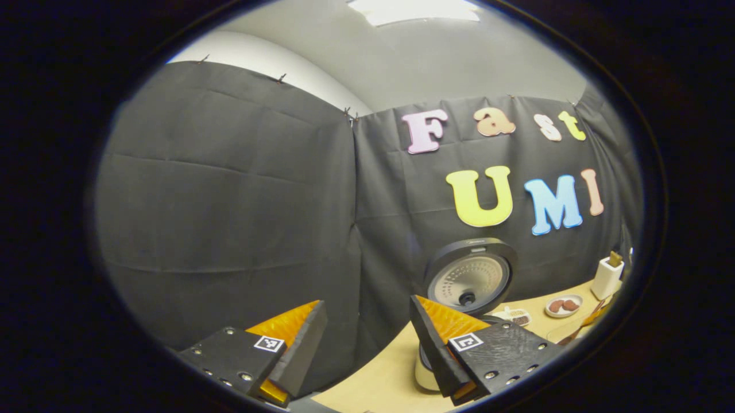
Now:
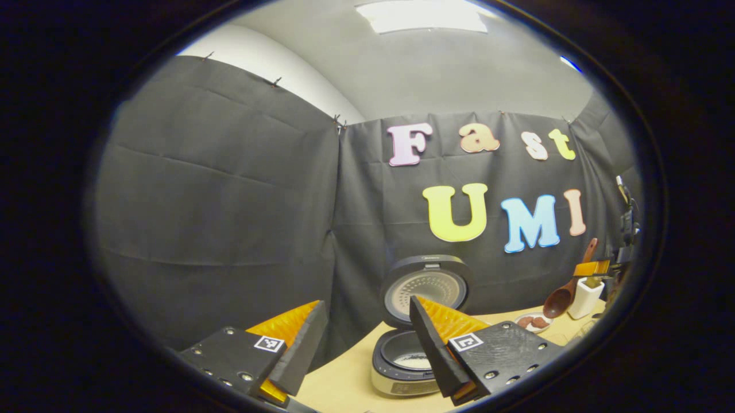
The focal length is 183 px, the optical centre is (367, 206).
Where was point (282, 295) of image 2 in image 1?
[310, 295]
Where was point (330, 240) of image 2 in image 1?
[355, 234]
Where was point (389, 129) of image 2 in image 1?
[403, 118]
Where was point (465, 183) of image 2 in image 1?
[487, 167]
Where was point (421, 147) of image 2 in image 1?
[439, 133]
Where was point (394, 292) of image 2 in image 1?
[437, 283]
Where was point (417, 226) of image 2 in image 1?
[444, 213]
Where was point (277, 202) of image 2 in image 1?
[297, 199]
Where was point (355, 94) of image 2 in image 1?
[360, 88]
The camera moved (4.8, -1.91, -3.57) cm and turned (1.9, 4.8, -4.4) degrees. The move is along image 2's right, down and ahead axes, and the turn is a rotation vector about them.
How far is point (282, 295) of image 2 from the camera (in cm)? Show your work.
Same point in image 1: (310, 295)
Lens distortion: too large to triangulate
Depth by eye ≈ 71.0 cm
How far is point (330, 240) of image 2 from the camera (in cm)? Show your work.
Same point in image 1: (355, 234)
Lens distortion: small
Without the rotation = (355, 234) rotated by (-1.9, -4.8, 4.4) degrees = (337, 239)
Disparity in x = 337 - 330 = 7 px, too small to triangulate
Depth by eye ≈ 106.4 cm
